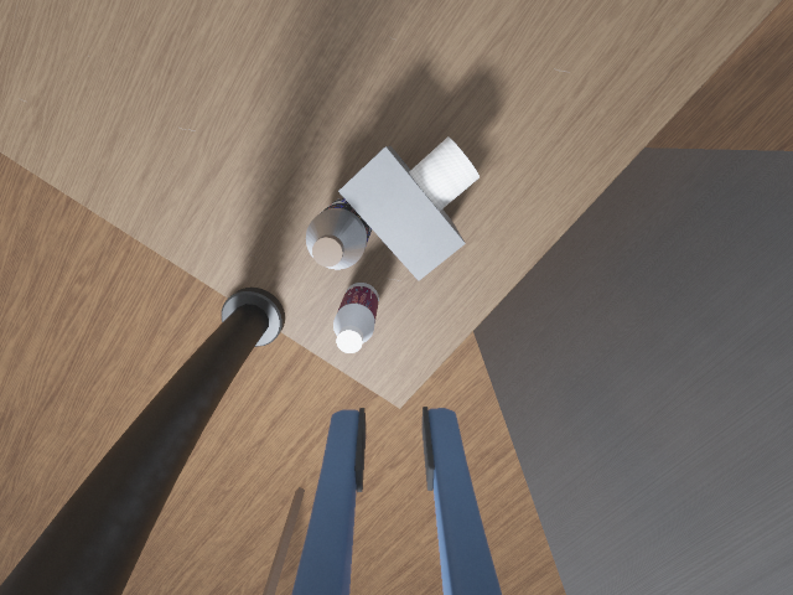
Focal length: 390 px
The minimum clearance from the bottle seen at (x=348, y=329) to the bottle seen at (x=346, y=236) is 5.6 cm.
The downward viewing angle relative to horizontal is 68°.
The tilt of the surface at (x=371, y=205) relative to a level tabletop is 0°.
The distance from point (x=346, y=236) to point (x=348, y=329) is 11.0 cm.
